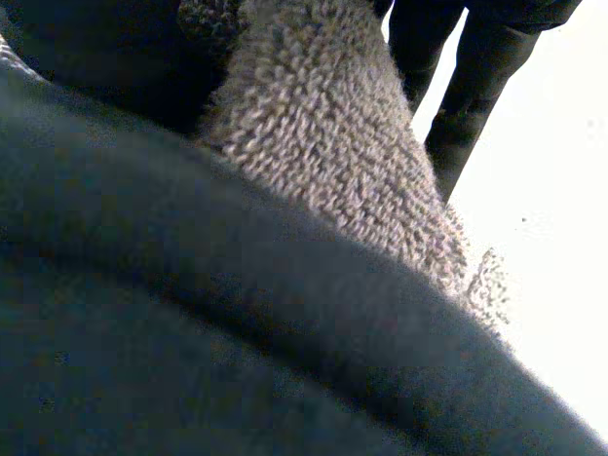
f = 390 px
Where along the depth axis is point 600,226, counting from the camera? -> Roughly 19 in from the viewpoint.
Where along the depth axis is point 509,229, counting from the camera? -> Roughly 20 in from the viewpoint.
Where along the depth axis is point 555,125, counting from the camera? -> Roughly 21 in from the viewpoint.
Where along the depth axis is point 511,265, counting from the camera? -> Roughly 20 in from the viewpoint.
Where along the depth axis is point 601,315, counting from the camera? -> Roughly 18 in from the viewpoint.
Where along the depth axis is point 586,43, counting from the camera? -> Roughly 22 in from the viewpoint.
